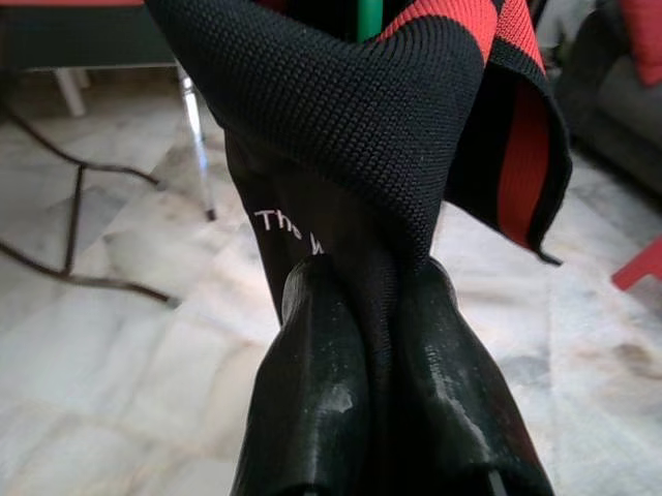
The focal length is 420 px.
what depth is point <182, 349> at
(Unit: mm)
The camera is 880 mm from point <182, 349>.
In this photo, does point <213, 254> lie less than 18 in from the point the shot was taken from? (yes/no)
No
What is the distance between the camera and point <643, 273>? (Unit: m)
I'd estimate 1.075 m.
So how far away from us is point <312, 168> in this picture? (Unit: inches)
I'd say 2.5 in.
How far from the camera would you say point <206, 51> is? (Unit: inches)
About 2.4 in.
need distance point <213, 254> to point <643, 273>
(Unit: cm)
Straight line: 111.5 cm.
